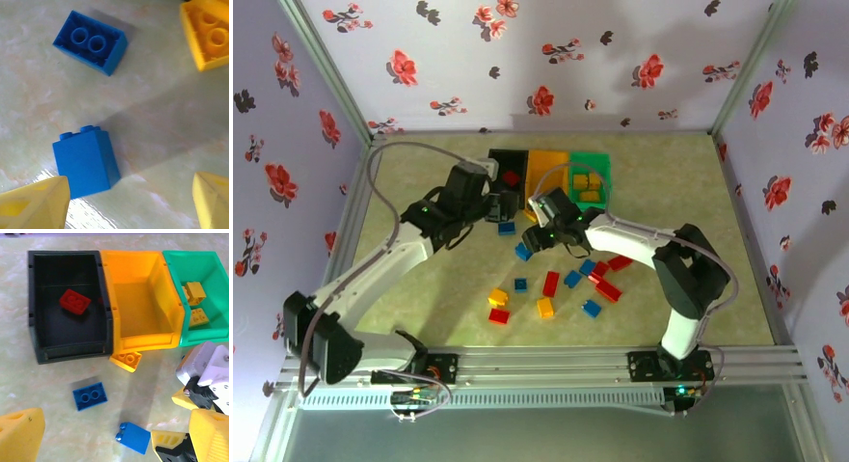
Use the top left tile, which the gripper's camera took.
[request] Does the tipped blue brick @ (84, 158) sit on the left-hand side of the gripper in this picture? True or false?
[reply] True.
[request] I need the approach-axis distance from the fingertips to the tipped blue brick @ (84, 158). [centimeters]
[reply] 3.8
